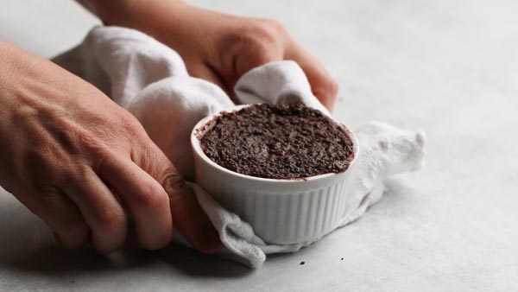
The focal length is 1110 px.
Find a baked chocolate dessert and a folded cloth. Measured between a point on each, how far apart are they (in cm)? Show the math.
Baked chocolate dessert: at (278, 142), depth ≈ 59.6 cm
Folded cloth: at (197, 99), depth ≈ 62.2 cm
Gap across the image ≈ 5.1 cm
Depth gap = 62.2 - 59.6 = 2.6 cm
Total distance = √(gap across the image² + depth gap²) = √(5.1² + 2.6²) = 5.7 cm
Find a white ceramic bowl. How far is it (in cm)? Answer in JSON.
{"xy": [274, 196], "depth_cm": 57.4}
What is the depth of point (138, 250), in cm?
59.9
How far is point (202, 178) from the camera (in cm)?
59.1
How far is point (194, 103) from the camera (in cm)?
62.0
